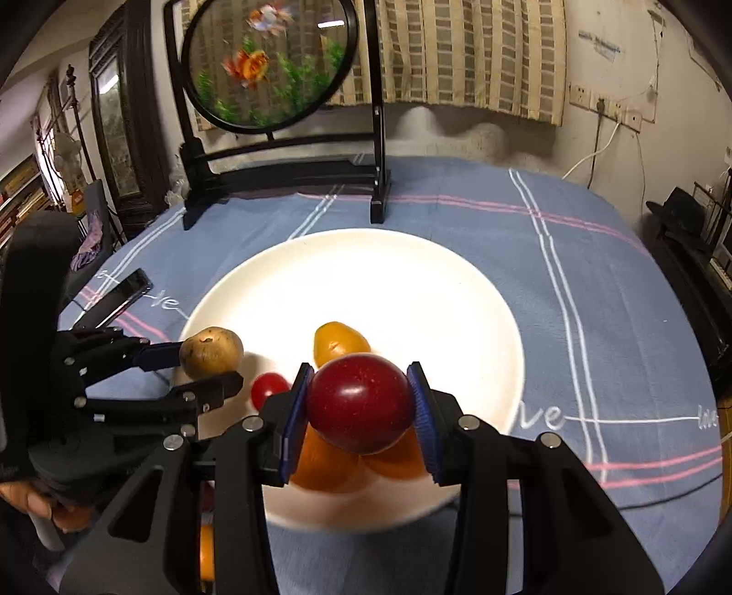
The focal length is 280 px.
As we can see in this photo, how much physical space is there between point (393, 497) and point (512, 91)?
90.7cm

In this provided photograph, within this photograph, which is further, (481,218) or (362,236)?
(481,218)

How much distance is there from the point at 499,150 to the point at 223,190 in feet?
2.910

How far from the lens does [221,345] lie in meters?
0.160

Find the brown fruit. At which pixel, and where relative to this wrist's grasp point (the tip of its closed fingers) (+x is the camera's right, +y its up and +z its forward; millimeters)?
(212, 351), offset (-95, 4, 26)

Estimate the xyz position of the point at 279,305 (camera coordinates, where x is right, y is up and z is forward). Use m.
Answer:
(-0.075, -0.006, 0.249)

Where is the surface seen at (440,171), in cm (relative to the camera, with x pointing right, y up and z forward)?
(13.7, 22.3, 44.4)

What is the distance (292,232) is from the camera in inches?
14.00

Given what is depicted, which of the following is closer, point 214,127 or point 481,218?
point 481,218

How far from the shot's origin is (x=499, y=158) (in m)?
0.829

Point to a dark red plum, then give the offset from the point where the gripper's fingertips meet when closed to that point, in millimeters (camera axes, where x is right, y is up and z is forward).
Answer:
[359,403], offset (-2, 3, -43)

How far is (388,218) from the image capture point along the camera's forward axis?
1.173 ft

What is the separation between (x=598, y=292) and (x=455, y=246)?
168 millimetres

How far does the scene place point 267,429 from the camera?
72 mm

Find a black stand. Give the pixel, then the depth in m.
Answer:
[275, 170], 0.408 m

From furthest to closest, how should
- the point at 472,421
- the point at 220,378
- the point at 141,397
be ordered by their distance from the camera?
the point at 141,397
the point at 220,378
the point at 472,421

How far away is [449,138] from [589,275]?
0.820m

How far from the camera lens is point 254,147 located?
0.378 metres

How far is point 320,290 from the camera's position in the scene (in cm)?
25.8

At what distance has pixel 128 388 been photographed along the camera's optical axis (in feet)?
0.627
